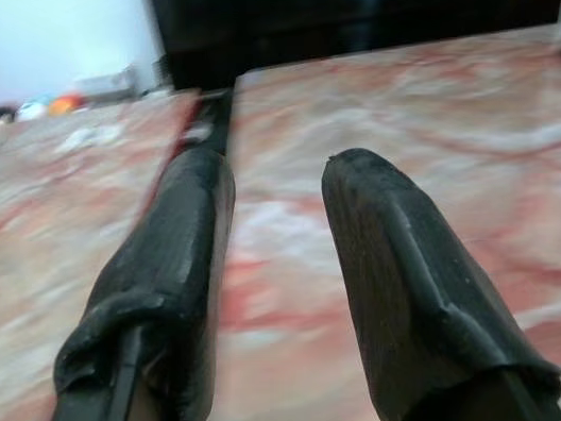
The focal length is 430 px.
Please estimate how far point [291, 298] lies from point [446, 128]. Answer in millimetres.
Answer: Roughly 292 millimetres in a straight line.
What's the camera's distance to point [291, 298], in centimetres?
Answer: 28.1 centimetres.
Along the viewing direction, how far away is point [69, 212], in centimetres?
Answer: The depth is 48.7 centimetres.
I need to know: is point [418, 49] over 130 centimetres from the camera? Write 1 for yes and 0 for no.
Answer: 0
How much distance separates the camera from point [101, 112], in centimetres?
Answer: Roughly 90.5 centimetres.
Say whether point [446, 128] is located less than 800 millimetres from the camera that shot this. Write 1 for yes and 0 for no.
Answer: 1
